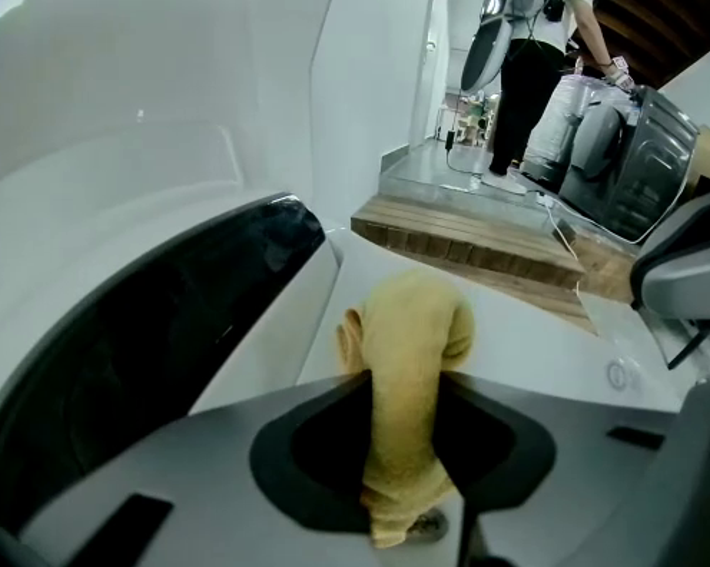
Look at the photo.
Of the two, the surface at <402, 139> and the surface at <388, 106>, the farther is the surface at <402, 139>.
Looking at the surface at <254, 277> and the surface at <358, 89>, the one further back is the surface at <358, 89>.
The distance between the lens and the surface at <274, 88> is 12.5 cm.
Relative to the camera, the surface at <470, 176> sits at a depth of 115.3 cm.
The surface at <381, 209> appears at a camera distance of 91.7 cm.
The vector from the surface at <254, 277> to the surface at <388, 106> has a length of 117.6 cm.
